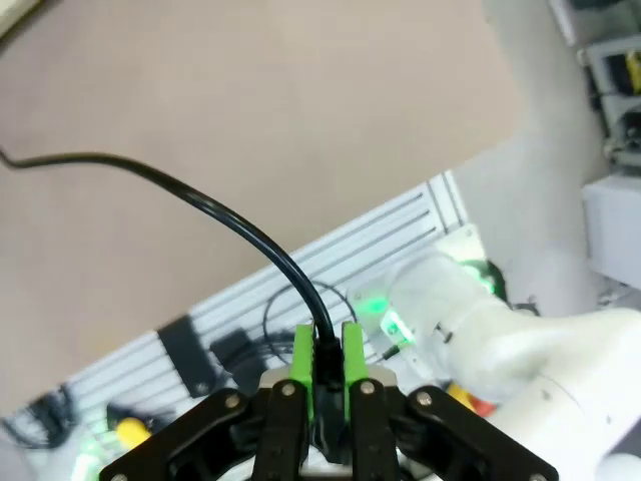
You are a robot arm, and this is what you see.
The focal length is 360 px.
[request] Could you check if the point at column 53, row 95 is closer to the camera than 12cm? Return a boolean.
[reply] false
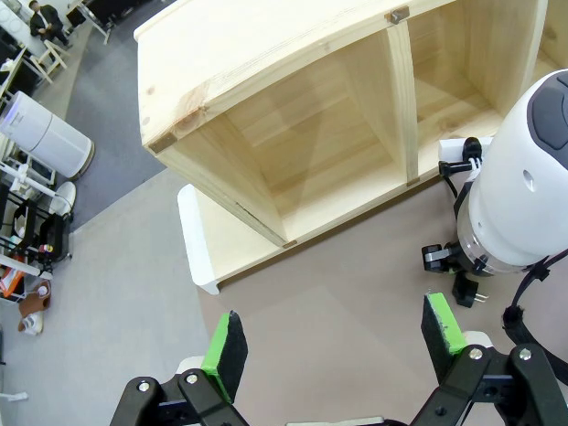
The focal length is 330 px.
[request] Could you check if the white power strip at column 460, row 151 is closer to the camera than 20cm? Return a boolean.
[reply] false
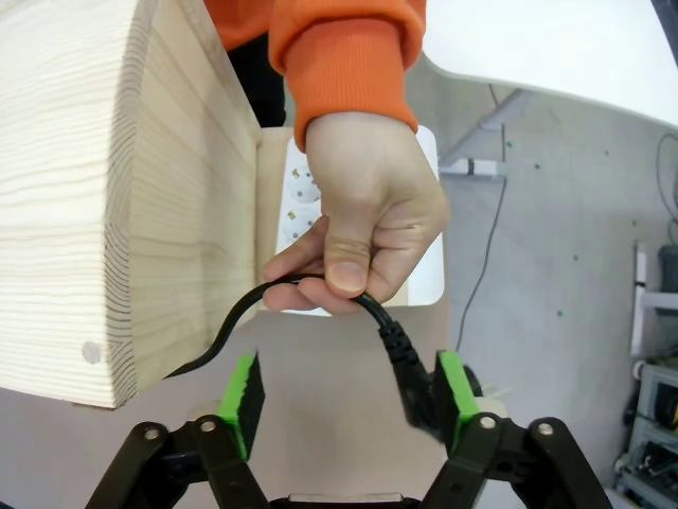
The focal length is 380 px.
[request] Could you check if the point at column 590, row 169 is closer to the camera than 300cm? Return a boolean.
[reply] true
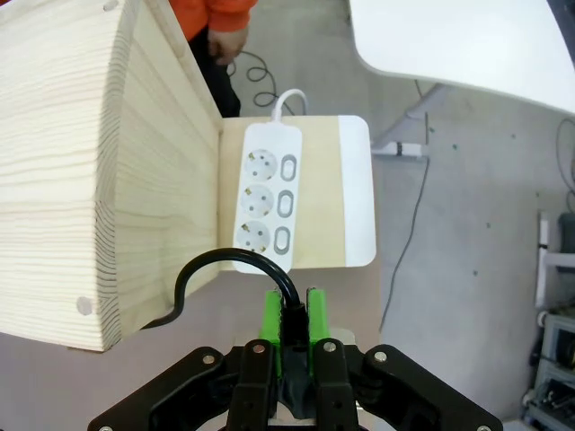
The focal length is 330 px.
[request] Could you check if the white power strip at column 264, row 203 is closer to the camera than 50cm? Return a boolean.
[reply] true
